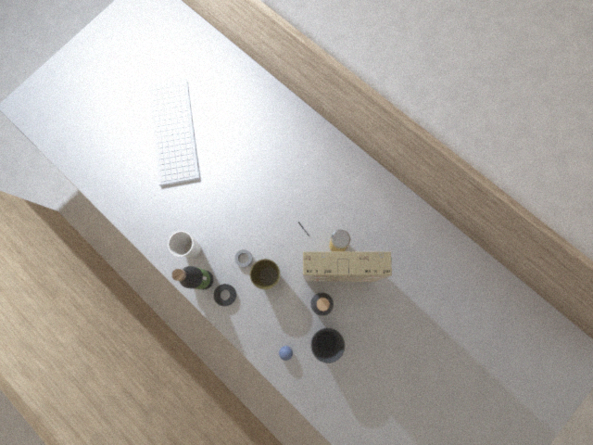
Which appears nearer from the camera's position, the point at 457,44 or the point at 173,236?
the point at 173,236

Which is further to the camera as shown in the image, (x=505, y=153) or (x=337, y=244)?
(x=505, y=153)

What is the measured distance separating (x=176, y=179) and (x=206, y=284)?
0.36m

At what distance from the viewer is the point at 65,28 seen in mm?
2161

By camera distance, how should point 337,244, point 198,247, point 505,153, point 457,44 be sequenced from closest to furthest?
point 337,244 < point 198,247 < point 505,153 < point 457,44

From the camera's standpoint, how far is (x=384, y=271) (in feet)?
2.87

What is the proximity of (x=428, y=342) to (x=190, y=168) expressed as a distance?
890 mm

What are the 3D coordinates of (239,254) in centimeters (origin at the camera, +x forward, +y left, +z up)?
(116.1, 17.1, -9.6)

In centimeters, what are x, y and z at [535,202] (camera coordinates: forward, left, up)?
(185.0, -114.3, 9.5)

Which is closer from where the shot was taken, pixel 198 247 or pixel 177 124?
pixel 198 247

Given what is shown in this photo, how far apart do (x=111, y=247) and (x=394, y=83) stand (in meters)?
1.65

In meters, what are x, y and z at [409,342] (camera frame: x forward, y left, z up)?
(1.108, -0.323, -0.344)

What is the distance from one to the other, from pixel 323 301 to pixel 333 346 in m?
0.26

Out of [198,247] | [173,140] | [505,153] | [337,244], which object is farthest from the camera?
[505,153]

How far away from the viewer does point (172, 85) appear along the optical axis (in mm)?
1288

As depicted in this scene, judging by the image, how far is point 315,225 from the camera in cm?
118.8

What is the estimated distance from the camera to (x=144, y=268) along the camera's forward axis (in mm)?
1868

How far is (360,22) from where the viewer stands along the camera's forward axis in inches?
82.16

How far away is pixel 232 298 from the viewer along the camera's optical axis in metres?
1.14

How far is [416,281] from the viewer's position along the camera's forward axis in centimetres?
114.1

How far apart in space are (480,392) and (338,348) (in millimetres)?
413

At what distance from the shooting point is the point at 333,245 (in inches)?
41.21

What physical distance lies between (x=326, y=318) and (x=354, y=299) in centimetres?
9.8
